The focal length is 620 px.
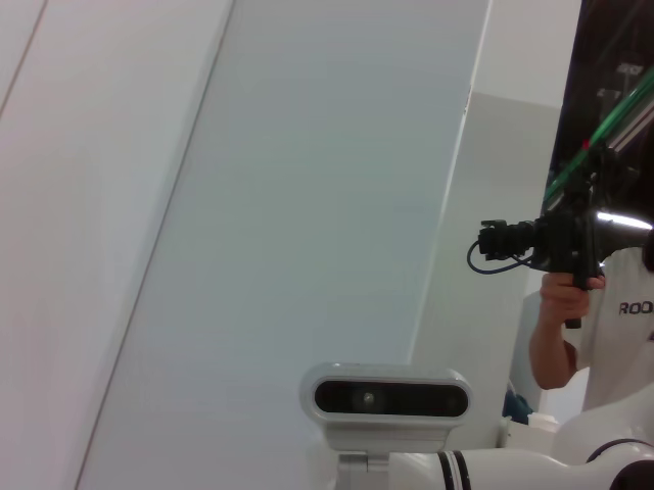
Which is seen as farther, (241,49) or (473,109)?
(473,109)

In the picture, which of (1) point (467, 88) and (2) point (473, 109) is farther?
(2) point (473, 109)

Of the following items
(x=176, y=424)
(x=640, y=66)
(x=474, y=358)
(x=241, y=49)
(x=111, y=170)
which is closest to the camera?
(x=111, y=170)

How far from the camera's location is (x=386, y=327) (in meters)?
0.866

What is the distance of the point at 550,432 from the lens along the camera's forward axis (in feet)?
5.672

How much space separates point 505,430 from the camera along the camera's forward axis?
1.776m

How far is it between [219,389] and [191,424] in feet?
0.191

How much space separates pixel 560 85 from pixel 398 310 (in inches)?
57.96

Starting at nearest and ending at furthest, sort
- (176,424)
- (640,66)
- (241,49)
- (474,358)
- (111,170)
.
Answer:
(111,170) < (176,424) < (241,49) < (474,358) < (640,66)

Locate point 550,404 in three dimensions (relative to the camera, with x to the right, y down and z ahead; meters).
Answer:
(0.732, 0.502, 2.005)

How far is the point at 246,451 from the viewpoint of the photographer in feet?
2.759

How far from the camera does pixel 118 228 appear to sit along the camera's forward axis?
0.792m

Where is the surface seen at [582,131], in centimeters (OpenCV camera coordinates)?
(233.3, -104.2, 559.1)

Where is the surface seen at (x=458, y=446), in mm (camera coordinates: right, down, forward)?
(394, 571, 1797)

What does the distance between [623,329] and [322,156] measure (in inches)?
24.10

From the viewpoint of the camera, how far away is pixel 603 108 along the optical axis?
522.1 centimetres

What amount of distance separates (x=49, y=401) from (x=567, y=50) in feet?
6.318

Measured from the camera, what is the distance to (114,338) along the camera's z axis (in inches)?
33.81

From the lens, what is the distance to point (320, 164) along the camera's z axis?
3.022 ft

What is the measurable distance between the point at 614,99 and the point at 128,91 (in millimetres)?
5152

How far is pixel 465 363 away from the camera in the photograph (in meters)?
1.840

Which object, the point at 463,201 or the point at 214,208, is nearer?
the point at 214,208

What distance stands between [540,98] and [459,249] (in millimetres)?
569
